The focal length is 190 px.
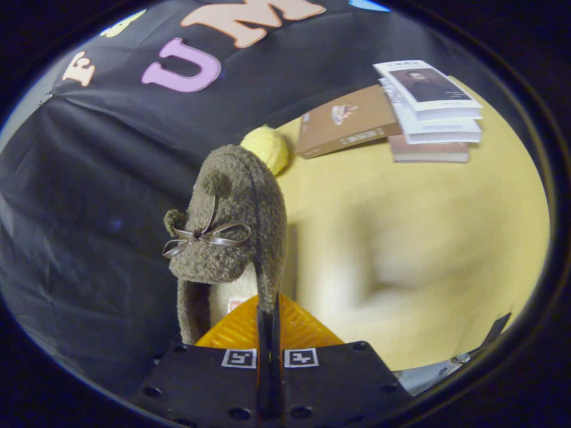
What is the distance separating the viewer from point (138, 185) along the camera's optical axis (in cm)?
75.5

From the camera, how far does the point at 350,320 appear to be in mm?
289

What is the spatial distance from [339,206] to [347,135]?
0.182 m

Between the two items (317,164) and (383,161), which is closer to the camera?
(383,161)

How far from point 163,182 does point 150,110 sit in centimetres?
45.9

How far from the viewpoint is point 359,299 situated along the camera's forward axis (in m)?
0.299

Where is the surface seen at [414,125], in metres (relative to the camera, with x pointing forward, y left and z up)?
(0.274, -0.250, 0.195)

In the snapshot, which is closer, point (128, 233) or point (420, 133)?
point (420, 133)

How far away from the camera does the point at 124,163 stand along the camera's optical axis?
700mm

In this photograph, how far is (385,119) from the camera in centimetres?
31.6

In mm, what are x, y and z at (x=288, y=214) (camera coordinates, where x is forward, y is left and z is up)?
(484, -8, -1)

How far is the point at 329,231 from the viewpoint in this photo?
0.397 meters

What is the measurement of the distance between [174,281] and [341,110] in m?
0.969

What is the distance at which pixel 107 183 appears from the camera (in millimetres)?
602

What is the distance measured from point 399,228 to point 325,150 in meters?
0.278

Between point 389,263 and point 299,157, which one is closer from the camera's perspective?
point 389,263

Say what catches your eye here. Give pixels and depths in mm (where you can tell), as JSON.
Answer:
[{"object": "yellow table", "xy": [422, 238], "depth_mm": 278}, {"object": "black cloth wall", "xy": [88, 196]}, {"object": "brown book", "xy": [344, 122], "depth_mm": 401}, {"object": "fuzzy olive-brown shoe", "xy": [231, 226]}]

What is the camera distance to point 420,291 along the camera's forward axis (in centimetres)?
24.0
